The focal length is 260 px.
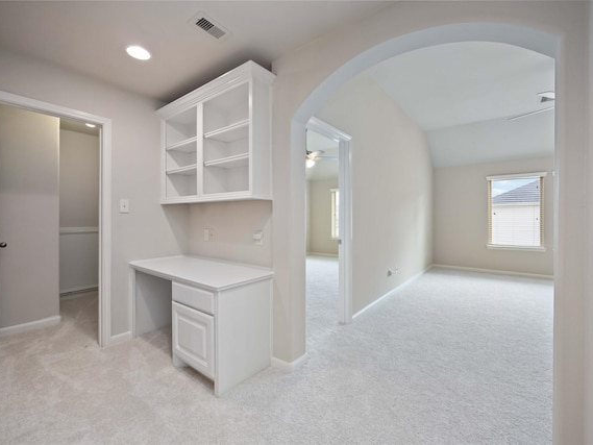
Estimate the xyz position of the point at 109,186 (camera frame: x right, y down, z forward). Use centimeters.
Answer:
(-171, -33, 240)

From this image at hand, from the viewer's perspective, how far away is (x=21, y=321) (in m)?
2.71

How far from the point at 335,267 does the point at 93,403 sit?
529 cm

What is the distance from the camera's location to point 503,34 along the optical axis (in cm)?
137

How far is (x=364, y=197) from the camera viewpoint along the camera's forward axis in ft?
10.9

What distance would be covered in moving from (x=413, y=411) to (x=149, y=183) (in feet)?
9.54

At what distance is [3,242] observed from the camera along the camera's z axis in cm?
266

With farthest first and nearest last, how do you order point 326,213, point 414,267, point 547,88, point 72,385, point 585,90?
point 326,213
point 414,267
point 547,88
point 72,385
point 585,90

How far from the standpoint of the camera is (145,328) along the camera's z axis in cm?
268

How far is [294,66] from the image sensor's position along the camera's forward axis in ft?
6.61

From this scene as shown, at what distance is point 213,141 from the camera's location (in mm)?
2410

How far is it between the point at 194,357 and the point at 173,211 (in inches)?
63.6

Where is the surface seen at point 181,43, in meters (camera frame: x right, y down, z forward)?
(-0.83, -1.29, 1.90)

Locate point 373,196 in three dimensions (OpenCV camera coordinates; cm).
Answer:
(104, -35, 357)

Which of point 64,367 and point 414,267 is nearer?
point 64,367

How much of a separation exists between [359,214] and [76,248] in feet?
14.2

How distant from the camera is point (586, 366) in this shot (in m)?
1.12

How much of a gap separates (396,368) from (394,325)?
88cm

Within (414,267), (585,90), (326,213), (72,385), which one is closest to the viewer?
(585,90)

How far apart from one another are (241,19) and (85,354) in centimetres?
287

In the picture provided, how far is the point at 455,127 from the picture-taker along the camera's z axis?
5.33m

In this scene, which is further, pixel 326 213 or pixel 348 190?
pixel 326 213

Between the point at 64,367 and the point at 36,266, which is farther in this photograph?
the point at 36,266
